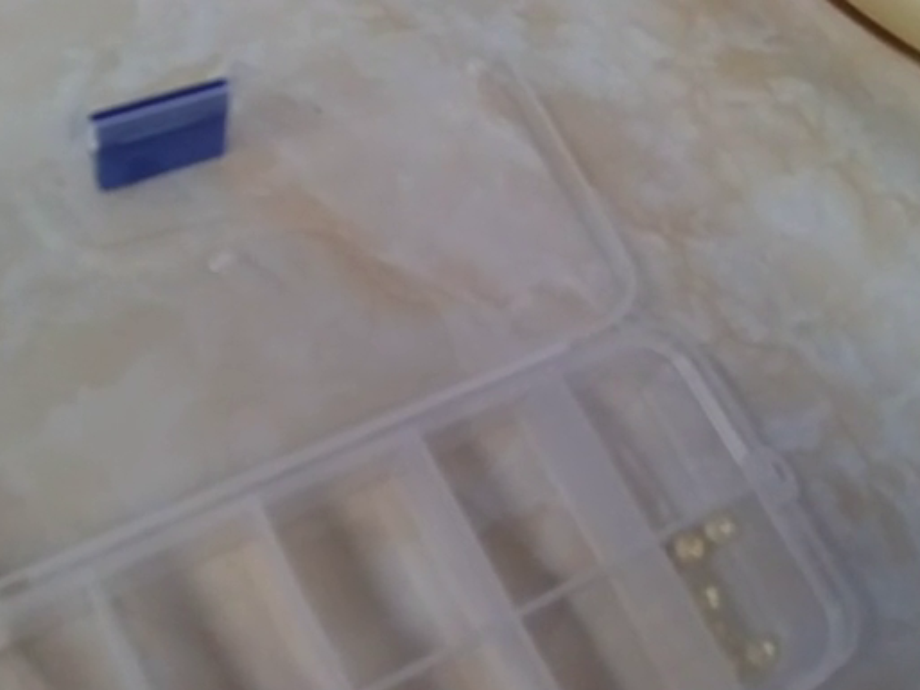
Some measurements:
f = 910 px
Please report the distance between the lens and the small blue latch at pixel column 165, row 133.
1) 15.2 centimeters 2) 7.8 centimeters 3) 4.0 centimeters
1

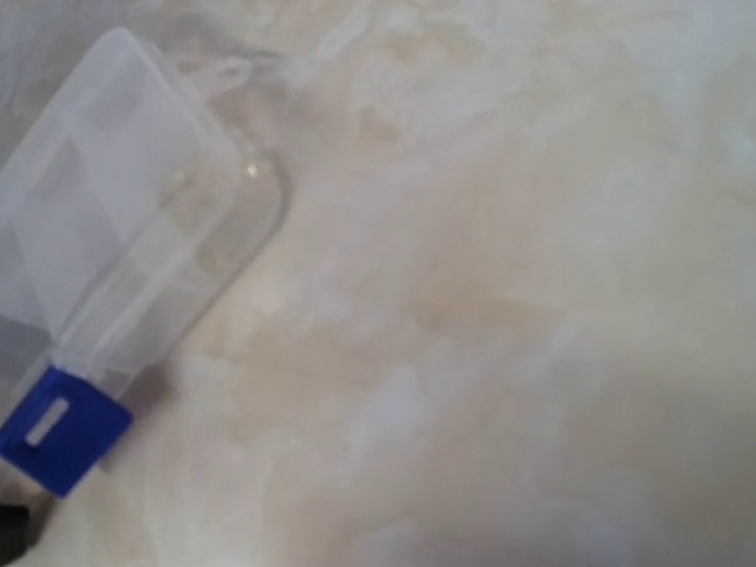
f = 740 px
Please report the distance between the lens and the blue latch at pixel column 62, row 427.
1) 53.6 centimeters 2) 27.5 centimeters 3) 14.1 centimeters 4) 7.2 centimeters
3

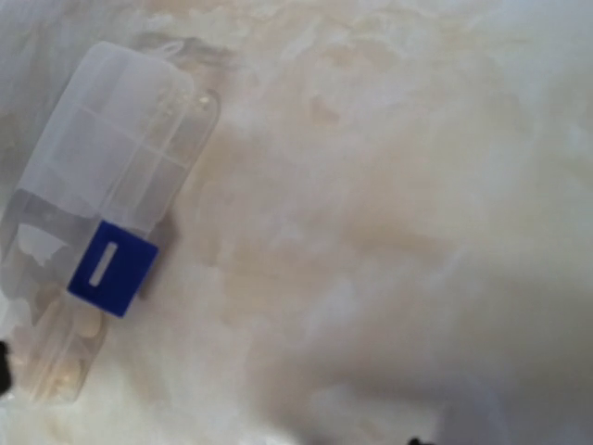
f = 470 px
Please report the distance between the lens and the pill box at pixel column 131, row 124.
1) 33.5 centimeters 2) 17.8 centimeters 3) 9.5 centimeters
2

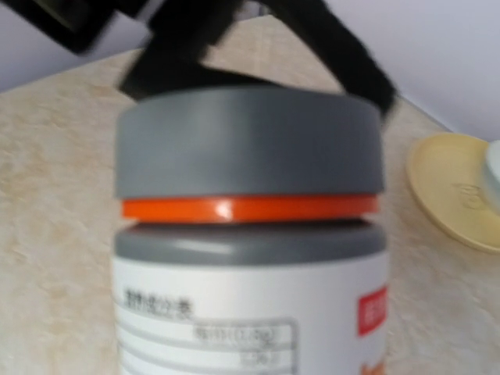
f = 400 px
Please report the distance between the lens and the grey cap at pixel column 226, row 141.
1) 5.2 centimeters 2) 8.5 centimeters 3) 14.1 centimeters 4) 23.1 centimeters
1

